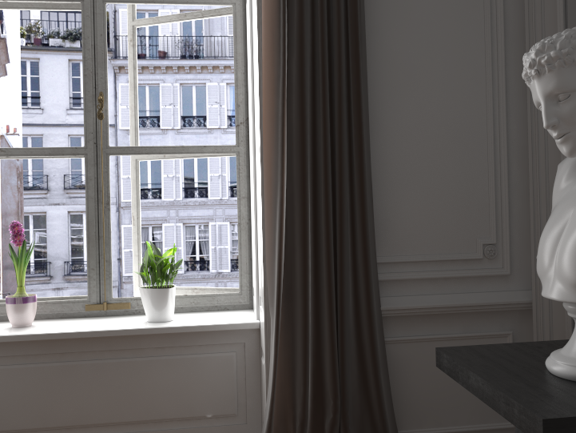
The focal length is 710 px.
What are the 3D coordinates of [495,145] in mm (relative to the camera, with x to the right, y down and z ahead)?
(885, -303, 2953)

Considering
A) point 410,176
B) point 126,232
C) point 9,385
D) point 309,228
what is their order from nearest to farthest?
1. point 309,228
2. point 410,176
3. point 9,385
4. point 126,232

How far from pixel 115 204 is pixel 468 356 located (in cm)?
469

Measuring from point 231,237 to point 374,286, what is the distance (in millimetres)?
3643

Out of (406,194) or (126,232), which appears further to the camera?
(126,232)

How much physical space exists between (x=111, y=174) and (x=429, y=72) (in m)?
3.97

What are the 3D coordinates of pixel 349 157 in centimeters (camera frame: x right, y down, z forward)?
(25, -24, 281)

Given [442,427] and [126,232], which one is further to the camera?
[126,232]

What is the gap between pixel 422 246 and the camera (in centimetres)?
293

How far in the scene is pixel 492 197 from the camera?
2.95 metres

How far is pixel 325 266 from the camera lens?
2.72m

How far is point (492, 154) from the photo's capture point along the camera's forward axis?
2942mm

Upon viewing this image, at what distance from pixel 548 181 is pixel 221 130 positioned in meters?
3.96

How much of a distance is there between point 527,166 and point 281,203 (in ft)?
3.60

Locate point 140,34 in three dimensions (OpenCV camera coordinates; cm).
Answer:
(-130, -160, 628)

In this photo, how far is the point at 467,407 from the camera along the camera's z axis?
295cm

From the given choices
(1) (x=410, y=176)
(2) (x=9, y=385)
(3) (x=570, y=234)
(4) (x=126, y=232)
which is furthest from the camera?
(4) (x=126, y=232)

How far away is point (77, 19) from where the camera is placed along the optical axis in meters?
6.19

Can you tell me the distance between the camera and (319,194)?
2.78m

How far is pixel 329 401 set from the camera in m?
2.74

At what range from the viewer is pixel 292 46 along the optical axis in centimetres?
275

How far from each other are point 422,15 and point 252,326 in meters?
1.53

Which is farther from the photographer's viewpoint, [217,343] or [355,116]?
[217,343]
